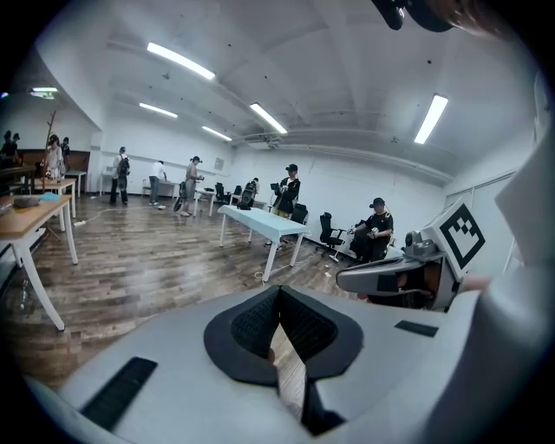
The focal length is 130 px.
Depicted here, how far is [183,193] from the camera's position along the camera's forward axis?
317.2 centimetres

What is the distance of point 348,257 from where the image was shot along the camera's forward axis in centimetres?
332.5

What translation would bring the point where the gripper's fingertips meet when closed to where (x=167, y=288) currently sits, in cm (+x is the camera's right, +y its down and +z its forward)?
(-112.3, 62.3, 88.8)

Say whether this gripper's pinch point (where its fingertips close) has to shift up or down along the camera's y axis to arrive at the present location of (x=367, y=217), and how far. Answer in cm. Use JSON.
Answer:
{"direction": "up", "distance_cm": 16.5}

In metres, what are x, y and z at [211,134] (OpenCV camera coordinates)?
(-3.062, -3.938, 4.927)

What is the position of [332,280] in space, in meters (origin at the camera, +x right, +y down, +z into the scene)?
(0.929, 1.023, 2.050)

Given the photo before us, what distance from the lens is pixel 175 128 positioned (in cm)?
368.6

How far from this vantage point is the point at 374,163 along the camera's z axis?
121.32 inches

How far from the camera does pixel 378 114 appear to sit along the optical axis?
216.6 centimetres

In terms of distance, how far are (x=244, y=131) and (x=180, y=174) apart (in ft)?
10.57

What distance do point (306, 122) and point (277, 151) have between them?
1674 mm

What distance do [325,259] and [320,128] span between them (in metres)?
3.25

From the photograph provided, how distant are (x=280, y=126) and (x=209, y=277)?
3529mm

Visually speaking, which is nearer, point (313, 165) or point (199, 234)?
point (199, 234)

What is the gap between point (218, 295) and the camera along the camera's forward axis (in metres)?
1.20

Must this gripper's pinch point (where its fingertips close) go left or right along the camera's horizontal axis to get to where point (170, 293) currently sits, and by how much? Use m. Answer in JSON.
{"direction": "left", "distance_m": 1.056}

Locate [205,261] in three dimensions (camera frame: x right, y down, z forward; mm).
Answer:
(-1030, 571, 1676)

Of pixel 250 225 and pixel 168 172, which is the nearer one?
pixel 250 225

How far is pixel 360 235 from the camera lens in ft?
9.61

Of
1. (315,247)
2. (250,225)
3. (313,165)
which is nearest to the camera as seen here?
(250,225)

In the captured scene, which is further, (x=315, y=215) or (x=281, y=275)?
(x=315, y=215)

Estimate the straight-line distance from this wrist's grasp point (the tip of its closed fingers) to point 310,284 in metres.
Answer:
1.99

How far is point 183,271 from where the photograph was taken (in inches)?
51.92

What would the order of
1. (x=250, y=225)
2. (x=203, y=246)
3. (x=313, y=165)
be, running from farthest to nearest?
(x=313, y=165) → (x=203, y=246) → (x=250, y=225)

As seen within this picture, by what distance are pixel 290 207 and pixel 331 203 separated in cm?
180.8

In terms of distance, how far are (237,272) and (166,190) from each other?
528.2cm

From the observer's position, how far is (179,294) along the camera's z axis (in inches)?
39.37
